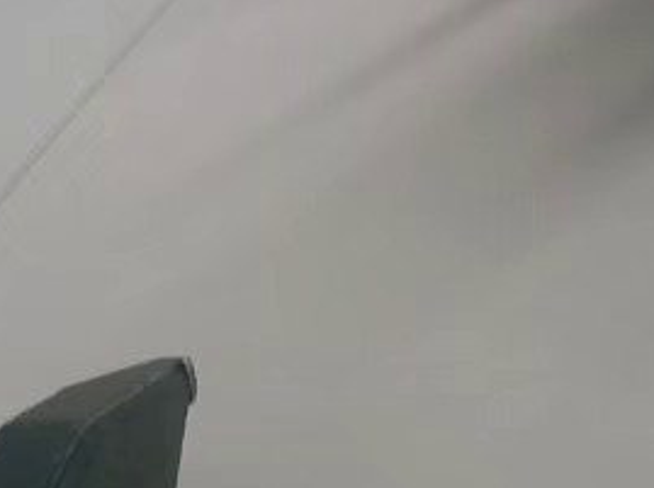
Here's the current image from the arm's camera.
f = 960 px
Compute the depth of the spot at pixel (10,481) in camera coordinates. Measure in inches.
Approximately 2.7 inches.
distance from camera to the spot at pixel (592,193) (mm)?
Approximately 269 millimetres.
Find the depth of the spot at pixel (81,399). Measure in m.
Approximately 0.084 metres.
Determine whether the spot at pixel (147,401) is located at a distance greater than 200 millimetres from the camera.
Nope.
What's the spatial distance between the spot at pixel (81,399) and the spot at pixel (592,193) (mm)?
Approximately 211 millimetres.
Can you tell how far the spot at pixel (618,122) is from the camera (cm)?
Approximately 28.9 centimetres.
